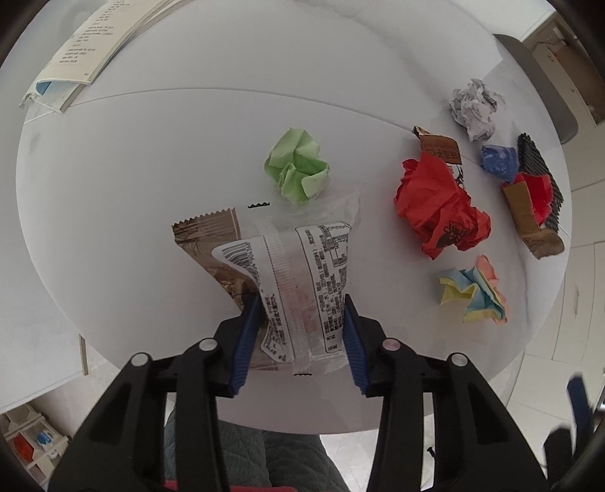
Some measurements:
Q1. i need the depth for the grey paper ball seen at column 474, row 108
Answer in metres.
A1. ~0.136 metres

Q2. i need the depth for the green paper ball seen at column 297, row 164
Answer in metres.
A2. ~0.121 metres

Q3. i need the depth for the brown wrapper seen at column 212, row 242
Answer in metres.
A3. ~0.101 metres

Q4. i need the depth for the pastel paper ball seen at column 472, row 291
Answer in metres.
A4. ~0.119 metres

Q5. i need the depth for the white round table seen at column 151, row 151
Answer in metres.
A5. ~0.134 metres

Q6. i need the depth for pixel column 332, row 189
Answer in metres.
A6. ~0.146 metres

